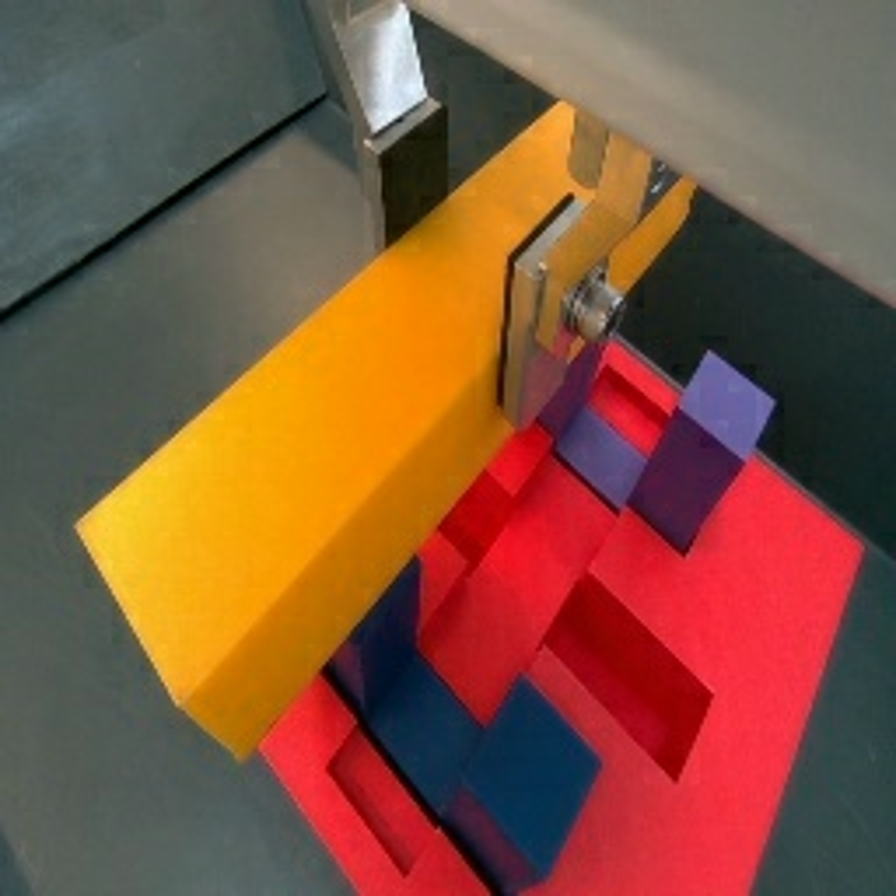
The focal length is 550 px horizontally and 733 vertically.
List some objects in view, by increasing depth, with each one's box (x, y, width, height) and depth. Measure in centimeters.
blue block: [448, 679, 154, 213], 15.3 cm
blue block: [329, 556, 91, 162], 18.5 cm
purple block: [630, 354, 144, 199], 21.1 cm
blue block: [368, 654, 115, 162], 21.7 cm
red board with slots: [262, 346, 599, 550], 22.3 cm
purple block: [539, 346, 63, 92], 25.3 cm
blue block: [553, 406, 95, 105], 27.9 cm

